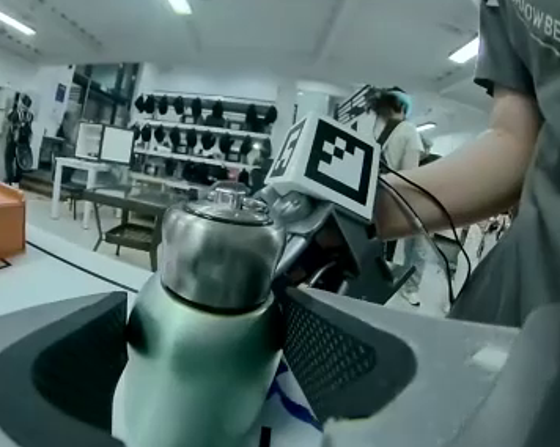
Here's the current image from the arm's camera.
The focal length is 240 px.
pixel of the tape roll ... Not in frame
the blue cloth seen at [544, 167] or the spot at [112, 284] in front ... Blue cloth not visible
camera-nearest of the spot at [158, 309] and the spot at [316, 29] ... The spot at [158, 309]
